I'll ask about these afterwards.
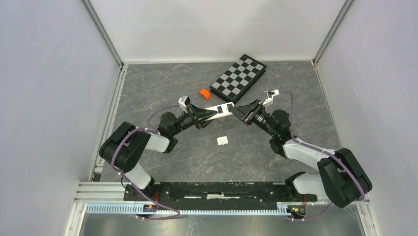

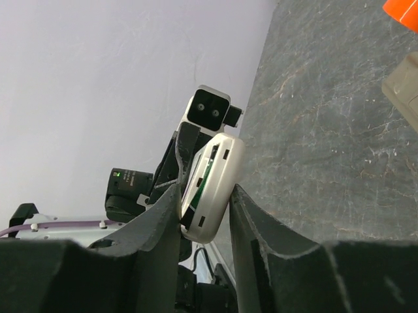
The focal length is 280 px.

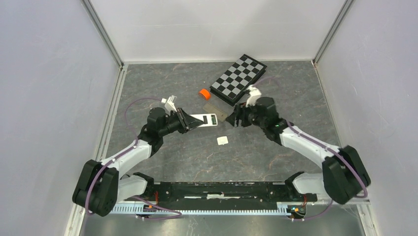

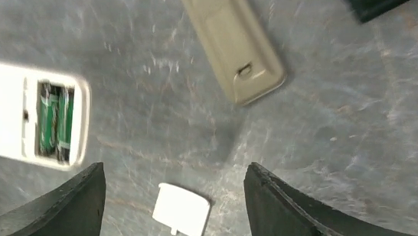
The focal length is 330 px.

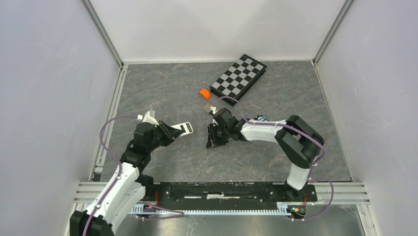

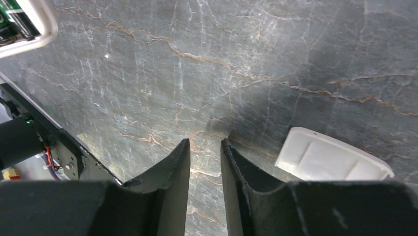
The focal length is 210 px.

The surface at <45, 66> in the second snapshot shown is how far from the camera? 70.2 centimetres
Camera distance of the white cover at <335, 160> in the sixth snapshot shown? 11.0 centimetres
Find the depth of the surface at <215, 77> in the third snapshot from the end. 29.1 centimetres
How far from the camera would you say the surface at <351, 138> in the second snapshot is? 35.1 centimetres
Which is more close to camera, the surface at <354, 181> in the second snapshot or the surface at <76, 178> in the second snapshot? the surface at <354, 181> in the second snapshot
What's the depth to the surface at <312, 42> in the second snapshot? 49.9 centimetres
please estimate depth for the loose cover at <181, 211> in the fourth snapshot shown 27.8 centimetres
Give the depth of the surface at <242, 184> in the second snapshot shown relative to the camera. 64.7 centimetres
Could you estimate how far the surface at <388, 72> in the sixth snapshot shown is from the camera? 8.8 centimetres
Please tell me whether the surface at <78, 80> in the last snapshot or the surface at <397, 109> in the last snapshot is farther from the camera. the surface at <78, 80> in the last snapshot
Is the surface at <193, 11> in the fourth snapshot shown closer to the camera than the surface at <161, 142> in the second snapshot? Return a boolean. true
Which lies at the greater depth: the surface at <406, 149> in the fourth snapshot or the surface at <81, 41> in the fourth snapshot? the surface at <81, 41> in the fourth snapshot
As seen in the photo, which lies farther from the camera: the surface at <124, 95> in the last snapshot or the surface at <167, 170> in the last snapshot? the surface at <124, 95> in the last snapshot
